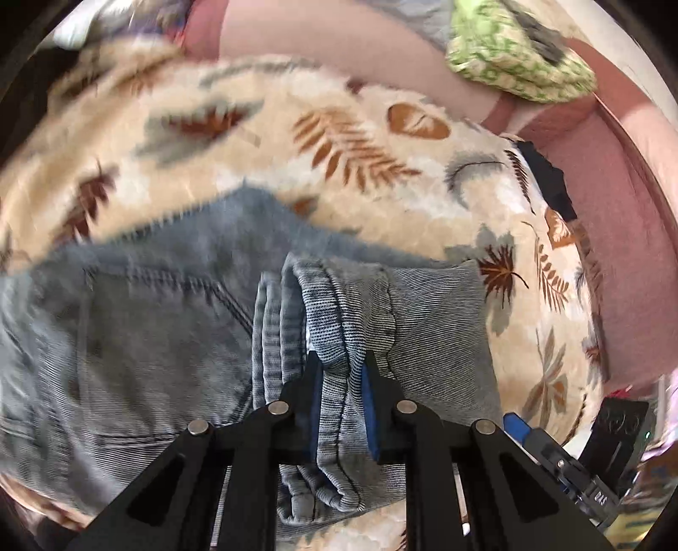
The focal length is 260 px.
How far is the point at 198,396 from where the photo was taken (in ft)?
0.433

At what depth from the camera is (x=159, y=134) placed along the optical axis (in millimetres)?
196

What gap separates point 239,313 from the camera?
6.43 inches

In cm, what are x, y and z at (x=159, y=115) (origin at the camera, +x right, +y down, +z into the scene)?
(-21.7, -21.3, 20.4)

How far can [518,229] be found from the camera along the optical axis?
0.316m

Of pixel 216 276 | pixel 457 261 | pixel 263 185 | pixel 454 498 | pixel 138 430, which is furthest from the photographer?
pixel 457 261

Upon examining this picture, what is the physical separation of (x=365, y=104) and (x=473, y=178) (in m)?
0.198

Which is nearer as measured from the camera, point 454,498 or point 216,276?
point 454,498

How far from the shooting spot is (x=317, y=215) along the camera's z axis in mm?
223

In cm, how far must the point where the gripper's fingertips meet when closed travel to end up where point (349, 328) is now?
1.7

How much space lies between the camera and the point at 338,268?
0.152 metres

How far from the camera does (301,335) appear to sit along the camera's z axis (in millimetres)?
144

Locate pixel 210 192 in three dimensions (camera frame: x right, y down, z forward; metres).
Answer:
(-0.110, -0.086, 0.195)

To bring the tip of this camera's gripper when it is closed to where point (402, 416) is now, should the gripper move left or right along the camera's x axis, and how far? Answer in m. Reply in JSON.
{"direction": "right", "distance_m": 0.022}

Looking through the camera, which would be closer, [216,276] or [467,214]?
[216,276]

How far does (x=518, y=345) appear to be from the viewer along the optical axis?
0.251 meters

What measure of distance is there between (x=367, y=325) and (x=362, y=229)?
11.9 centimetres

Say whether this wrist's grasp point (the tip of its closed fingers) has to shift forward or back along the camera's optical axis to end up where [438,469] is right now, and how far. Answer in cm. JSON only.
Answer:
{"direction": "back", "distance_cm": 7.5}

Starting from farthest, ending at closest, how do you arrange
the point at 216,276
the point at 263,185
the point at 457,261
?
the point at 457,261 > the point at 263,185 > the point at 216,276

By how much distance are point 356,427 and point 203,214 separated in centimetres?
17.4

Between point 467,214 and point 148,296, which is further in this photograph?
point 467,214

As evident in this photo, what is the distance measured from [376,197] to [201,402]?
23.6cm

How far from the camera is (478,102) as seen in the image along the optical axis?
0.422 meters

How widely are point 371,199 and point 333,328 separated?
0.536 ft

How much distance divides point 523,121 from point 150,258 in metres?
0.831

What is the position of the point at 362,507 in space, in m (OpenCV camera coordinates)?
(0.014, 0.125, 0.112)

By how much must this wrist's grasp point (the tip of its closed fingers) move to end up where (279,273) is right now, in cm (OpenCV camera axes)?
(-4.0, -4.7, 4.4)
